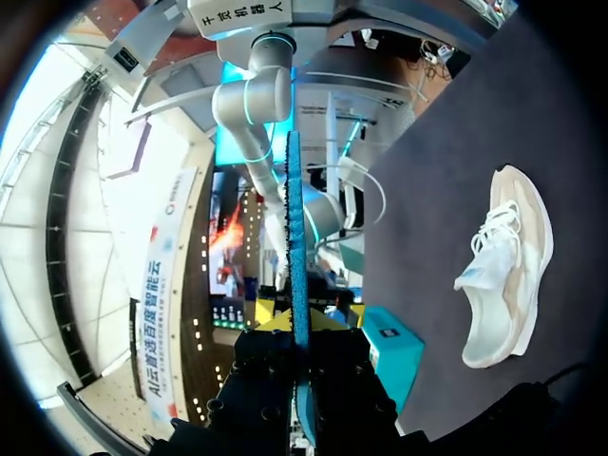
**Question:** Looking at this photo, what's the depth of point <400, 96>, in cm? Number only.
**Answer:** 152.3

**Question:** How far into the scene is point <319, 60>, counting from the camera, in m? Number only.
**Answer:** 1.374

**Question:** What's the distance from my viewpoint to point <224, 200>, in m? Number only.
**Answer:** 6.347

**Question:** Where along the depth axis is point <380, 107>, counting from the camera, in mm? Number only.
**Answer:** 2392

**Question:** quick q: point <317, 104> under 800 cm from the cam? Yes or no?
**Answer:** yes

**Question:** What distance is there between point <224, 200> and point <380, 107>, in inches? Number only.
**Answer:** 216.7

